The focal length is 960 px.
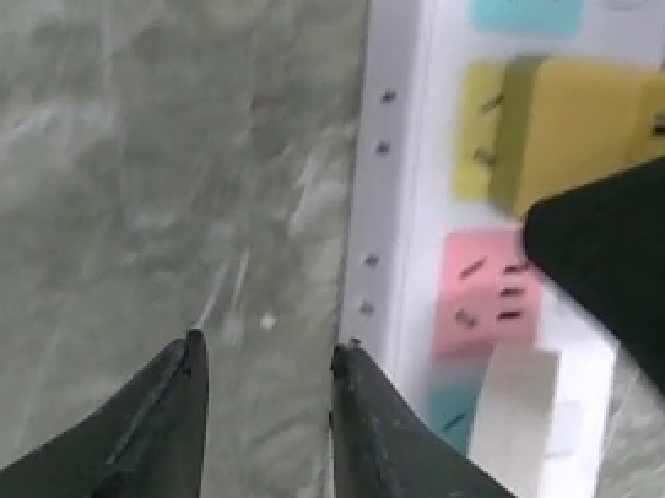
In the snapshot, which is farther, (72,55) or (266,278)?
(266,278)

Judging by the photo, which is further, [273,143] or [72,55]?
[273,143]

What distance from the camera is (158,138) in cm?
23.2

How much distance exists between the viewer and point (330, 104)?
25.1 centimetres

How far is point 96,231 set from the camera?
0.23m

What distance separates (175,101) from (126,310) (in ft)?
0.17

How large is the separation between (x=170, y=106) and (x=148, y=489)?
0.15 meters

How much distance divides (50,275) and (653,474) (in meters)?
0.23

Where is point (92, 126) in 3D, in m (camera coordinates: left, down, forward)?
(0.056, -0.029, 0.224)

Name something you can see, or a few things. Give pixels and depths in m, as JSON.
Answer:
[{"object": "strip", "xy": [386, 148], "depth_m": 0.246}, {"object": "yellow plug", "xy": [590, 148], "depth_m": 0.218}]

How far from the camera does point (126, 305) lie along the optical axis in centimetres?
23.8

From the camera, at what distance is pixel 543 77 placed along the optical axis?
223 mm

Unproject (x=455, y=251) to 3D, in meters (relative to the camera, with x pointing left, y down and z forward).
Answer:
(-0.031, 0.001, 0.243)

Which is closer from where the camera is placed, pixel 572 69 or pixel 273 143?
pixel 572 69

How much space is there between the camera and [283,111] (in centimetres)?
24.6

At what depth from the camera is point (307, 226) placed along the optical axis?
257 mm

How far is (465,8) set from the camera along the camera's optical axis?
0.748 ft

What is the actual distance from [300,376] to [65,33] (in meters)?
0.11
